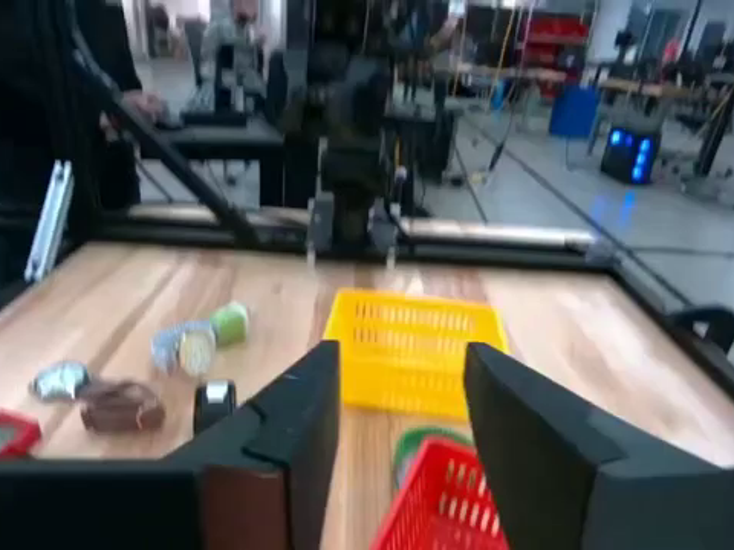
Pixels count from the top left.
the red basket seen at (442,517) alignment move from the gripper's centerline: Right: 4.5 cm / down: 19.8 cm
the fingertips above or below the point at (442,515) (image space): Above
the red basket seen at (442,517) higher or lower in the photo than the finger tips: Lower
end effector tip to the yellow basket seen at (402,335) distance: 38.4 cm
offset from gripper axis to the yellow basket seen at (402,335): Right: 3.5 cm / down: 17.0 cm
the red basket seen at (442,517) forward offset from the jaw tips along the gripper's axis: 14.4 cm
